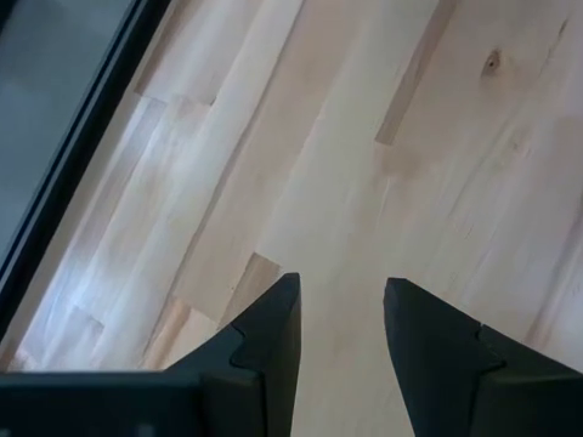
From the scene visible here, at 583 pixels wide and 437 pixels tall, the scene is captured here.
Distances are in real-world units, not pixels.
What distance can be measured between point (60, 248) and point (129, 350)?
0.117m

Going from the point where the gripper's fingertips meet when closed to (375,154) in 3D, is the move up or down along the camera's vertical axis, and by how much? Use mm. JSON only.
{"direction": "up", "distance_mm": 60}

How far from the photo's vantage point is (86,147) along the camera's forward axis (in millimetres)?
341

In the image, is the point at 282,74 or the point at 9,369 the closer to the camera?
the point at 282,74

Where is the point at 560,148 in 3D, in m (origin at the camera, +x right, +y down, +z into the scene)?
(0.144, -0.037, 0.204)

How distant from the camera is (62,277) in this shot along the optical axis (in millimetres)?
329

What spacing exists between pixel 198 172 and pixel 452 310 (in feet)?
0.802

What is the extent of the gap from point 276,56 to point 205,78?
0.201ft

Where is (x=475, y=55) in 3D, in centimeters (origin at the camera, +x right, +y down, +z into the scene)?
(11.1, -9.9, 23.3)

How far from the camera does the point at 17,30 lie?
214.5 cm

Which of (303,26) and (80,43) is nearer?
(303,26)

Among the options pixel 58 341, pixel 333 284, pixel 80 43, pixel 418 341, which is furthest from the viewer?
pixel 80 43

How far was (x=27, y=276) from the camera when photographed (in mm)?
342

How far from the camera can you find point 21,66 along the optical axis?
206.2cm

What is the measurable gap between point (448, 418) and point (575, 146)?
0.196 meters

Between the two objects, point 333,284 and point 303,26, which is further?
point 303,26

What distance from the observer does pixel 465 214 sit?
0.707 ft

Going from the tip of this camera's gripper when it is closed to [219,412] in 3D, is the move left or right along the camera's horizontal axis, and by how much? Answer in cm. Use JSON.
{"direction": "left", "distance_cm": 2.2}

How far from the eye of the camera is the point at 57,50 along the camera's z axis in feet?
6.479

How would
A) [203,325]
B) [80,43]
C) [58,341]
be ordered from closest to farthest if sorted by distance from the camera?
[203,325] < [58,341] < [80,43]

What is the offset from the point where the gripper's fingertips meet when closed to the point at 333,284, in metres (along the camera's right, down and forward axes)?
(0.011, 0.020, 0.128)

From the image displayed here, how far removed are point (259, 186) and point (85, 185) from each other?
16.9 centimetres

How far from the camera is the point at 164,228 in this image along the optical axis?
0.298m

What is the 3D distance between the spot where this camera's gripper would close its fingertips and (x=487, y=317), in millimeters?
130

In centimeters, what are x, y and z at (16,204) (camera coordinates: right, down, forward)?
(-125.9, -6.4, 183.5)

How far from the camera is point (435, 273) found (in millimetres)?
215

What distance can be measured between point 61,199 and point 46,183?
1.7 centimetres
